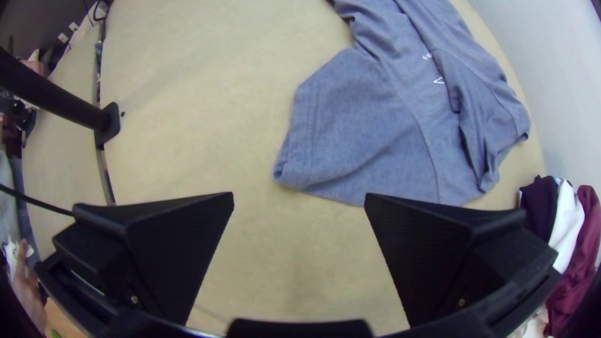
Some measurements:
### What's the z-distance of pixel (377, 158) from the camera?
21.7 cm

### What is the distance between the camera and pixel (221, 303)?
17.1 cm

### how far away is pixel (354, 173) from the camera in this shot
21.1 cm

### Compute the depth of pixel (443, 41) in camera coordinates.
24.5 cm

